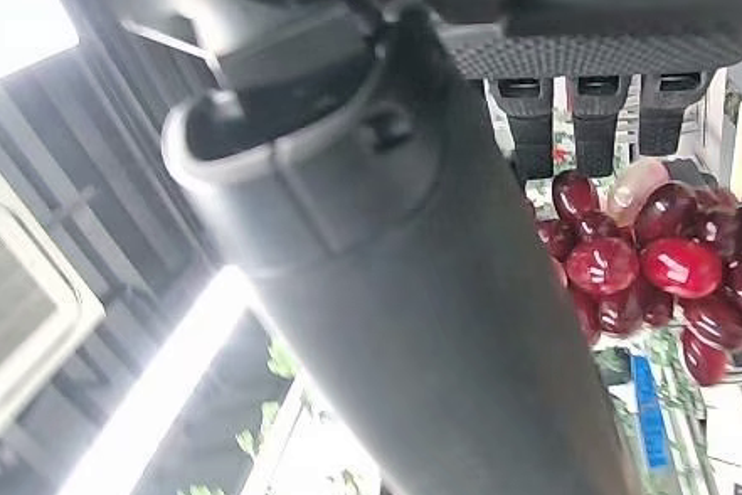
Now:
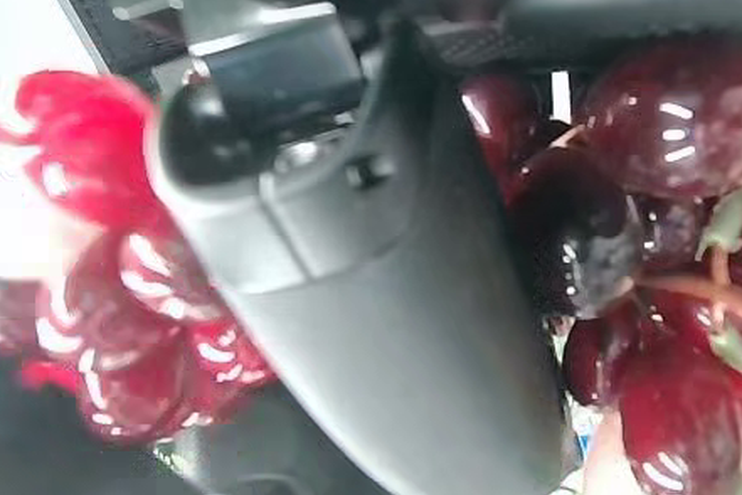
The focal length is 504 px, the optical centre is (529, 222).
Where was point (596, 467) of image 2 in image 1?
[643, 332]
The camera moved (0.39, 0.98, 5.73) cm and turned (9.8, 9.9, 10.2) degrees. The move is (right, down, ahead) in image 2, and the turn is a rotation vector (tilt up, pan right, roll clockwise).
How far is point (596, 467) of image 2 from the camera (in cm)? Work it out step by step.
Same point in image 1: (643, 332)
Lens distortion: small
Without the rotation = (643, 332) rotated by (-9.8, -9.9, -10.2) degrees = (583, 407)
Parallax in y = 407 − 467 = -60 px
Pixels from centre = 407 − 222 = 185 px
Depth = (focal length × move down − pixels from centre × move ahead) / parallax = (504 × 0.98 − 185 × 5.73) / (-60) = (493.92 − 1060.05) / (-60) = -566.13 / (-60) = 9.4 cm
